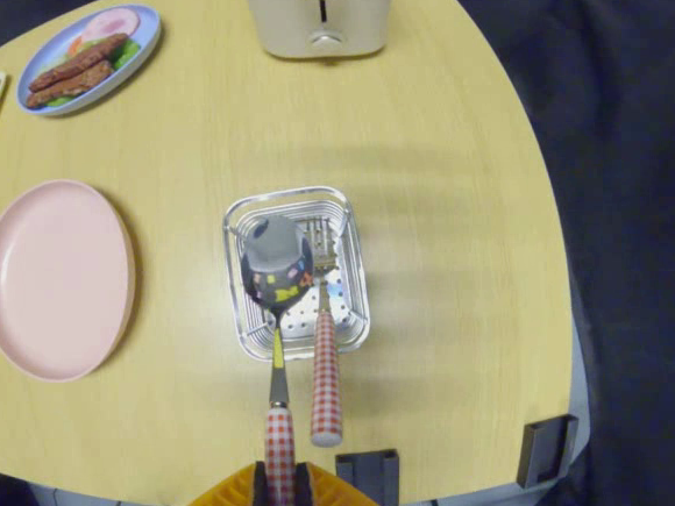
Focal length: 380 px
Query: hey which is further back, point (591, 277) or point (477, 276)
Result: point (591, 277)
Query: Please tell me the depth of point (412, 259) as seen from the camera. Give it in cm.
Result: 31.3
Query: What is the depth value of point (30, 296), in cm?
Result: 28.9
